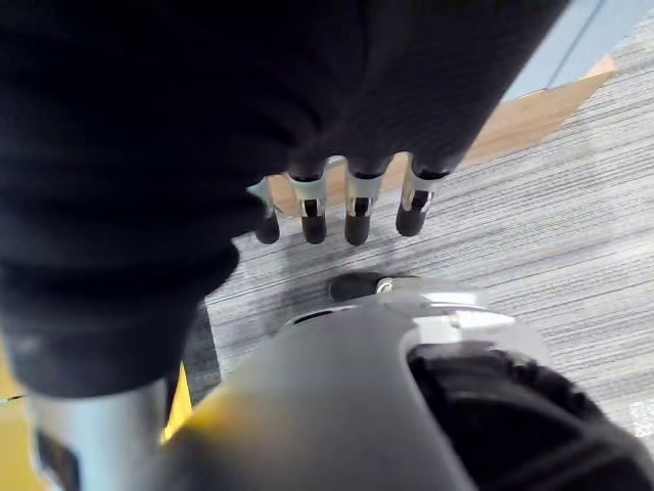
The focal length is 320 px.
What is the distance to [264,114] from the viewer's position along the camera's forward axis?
0.213ft

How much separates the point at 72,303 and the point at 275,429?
47mm

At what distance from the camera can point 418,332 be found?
10.6cm

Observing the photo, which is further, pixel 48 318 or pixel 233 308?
pixel 233 308

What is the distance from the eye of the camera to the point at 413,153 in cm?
11.1

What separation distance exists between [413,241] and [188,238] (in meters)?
0.592

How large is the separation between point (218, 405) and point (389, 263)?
1.798ft

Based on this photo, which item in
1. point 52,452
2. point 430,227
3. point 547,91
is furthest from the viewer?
point 430,227

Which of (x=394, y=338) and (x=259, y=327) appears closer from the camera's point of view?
(x=394, y=338)

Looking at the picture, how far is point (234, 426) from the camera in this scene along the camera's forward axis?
0.072m

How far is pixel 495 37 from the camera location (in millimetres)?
66

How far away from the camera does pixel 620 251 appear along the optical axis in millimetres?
567

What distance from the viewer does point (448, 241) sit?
611 mm

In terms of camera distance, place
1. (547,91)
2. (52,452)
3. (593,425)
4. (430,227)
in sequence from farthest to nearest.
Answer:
(430,227)
(547,91)
(52,452)
(593,425)

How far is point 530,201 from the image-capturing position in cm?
59.5

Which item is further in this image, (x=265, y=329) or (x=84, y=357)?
(x=265, y=329)

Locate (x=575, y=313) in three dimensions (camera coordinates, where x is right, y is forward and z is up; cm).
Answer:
(46.7, 57.1, -9.2)

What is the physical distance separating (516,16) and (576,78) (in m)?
0.445

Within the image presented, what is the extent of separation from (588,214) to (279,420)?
2.387 feet

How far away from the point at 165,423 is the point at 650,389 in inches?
30.97

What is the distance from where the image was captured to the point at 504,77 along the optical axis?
79 millimetres

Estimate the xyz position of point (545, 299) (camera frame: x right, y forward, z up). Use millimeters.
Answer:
(419, 580, -68)

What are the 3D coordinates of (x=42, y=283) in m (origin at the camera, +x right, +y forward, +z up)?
(-0.051, 0.061, -0.004)
